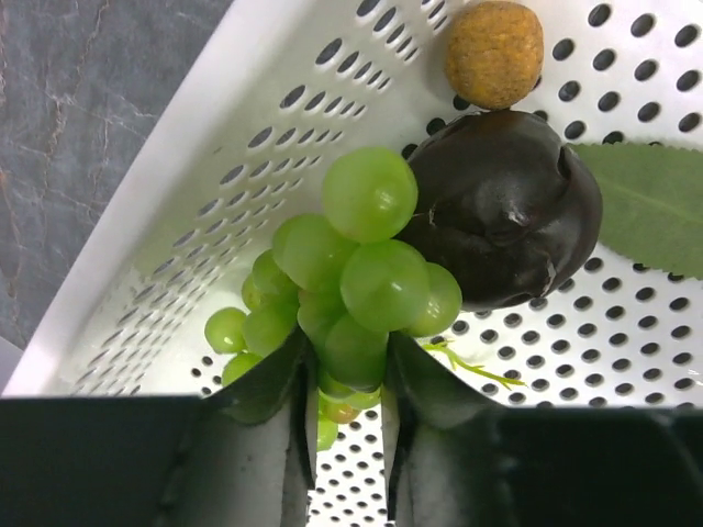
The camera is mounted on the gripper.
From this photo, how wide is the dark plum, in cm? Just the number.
5.2
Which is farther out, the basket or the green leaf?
green leaf
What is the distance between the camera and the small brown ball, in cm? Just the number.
11.0
